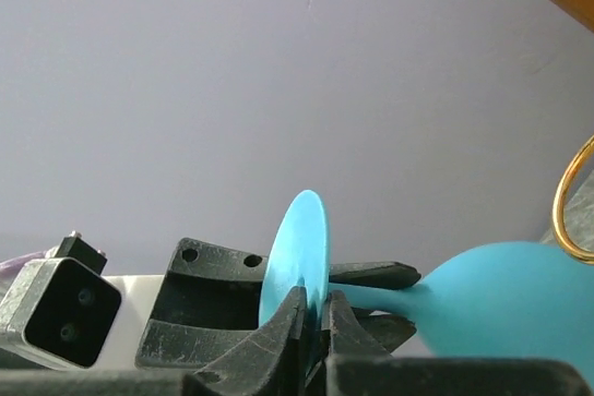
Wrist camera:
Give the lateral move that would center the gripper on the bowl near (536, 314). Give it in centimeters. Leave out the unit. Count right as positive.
+8.6

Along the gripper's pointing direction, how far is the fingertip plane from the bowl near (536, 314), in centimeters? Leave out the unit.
0.9

